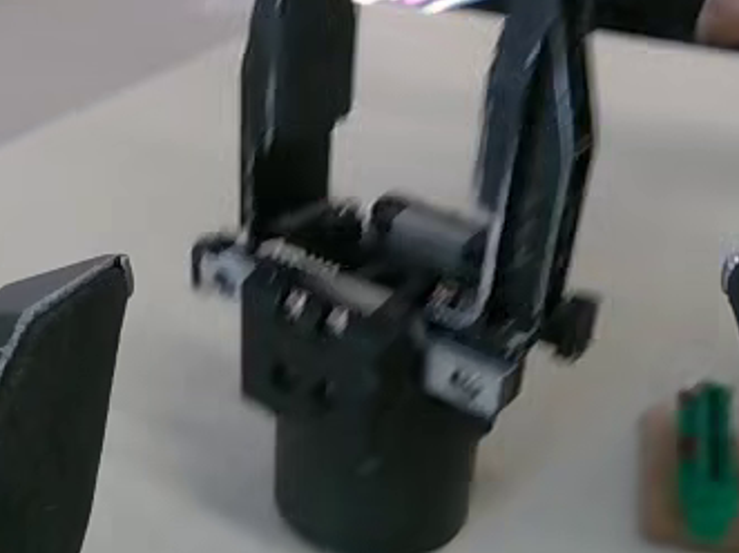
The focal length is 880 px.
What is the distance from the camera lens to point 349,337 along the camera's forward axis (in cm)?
16.4

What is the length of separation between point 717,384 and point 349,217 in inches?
4.45

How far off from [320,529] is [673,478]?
92 mm

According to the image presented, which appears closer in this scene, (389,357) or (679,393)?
(389,357)

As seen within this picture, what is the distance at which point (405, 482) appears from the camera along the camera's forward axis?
184mm

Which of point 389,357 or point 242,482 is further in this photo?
point 242,482

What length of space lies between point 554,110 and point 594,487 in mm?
112

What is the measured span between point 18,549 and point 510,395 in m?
0.11

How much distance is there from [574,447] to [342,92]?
0.372 ft

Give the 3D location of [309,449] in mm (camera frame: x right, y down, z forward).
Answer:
(-13, 36, 185)

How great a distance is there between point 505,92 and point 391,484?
0.275 ft

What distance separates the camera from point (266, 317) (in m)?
0.18

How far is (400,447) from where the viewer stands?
17.8 cm

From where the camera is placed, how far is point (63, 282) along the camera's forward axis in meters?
0.08

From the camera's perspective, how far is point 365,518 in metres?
0.19

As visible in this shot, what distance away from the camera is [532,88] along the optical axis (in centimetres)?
14.7

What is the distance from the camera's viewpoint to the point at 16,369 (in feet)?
0.23

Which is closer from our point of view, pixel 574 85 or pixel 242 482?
pixel 574 85

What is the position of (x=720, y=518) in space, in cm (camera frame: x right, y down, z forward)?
(8.1, 5.6, 20.5)

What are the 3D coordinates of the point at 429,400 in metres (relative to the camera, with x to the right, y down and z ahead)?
(0.012, 0.024, 0.173)

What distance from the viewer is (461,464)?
19.2cm
